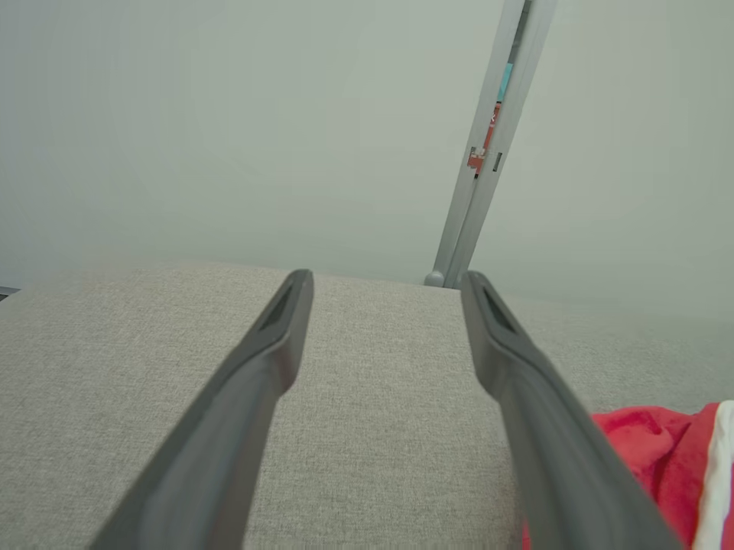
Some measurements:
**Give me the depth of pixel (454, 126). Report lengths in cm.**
Its depth is about 63.2 cm.

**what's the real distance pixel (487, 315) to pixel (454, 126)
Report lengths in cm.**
I'd say 62.0 cm.

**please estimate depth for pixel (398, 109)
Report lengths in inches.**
Maybe 24.3 in.

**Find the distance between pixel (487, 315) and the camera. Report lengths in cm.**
I'd estimate 8.6 cm.

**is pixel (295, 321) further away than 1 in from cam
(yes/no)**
yes

